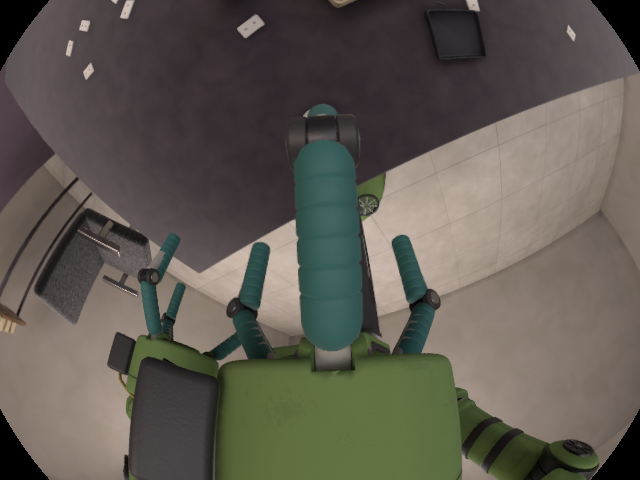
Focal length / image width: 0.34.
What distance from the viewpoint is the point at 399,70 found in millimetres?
229

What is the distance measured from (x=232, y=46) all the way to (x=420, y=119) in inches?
11.92

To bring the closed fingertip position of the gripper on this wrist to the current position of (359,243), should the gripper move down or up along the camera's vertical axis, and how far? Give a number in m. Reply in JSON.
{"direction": "down", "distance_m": 0.018}

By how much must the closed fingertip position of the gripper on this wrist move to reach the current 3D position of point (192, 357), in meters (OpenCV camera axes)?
(-0.105, 0.109, 0.001)

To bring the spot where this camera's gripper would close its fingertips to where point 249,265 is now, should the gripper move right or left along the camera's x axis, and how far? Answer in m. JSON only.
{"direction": "left", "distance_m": 0.051}

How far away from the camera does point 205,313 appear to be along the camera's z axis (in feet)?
7.233

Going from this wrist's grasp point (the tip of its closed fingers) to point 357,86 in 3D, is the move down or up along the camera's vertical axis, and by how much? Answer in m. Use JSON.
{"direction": "up", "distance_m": 0.201}

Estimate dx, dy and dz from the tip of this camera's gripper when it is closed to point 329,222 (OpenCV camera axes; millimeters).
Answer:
(-4, 14, -91)

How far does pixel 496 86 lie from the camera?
212 mm

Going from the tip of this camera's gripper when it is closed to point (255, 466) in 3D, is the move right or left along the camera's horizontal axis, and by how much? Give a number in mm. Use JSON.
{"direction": "left", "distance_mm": 18}

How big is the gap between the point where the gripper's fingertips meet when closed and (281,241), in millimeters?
1502

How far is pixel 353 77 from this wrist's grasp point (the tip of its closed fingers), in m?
0.242

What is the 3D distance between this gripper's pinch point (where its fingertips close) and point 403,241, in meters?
0.055

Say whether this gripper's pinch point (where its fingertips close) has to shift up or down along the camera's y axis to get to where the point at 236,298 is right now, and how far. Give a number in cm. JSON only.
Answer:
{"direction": "down", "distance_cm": 5.3}

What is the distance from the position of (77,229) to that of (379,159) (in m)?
1.343

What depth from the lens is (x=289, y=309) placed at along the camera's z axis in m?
2.506

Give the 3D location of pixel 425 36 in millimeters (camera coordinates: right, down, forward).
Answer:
(147, -283, 182)

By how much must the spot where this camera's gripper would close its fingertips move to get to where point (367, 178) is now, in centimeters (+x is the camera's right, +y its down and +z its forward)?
(7.9, -9.2, 24.1)

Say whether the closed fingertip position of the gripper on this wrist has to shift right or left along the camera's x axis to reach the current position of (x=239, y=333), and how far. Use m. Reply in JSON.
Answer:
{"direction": "left", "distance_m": 0.049}

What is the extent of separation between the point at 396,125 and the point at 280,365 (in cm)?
35.3
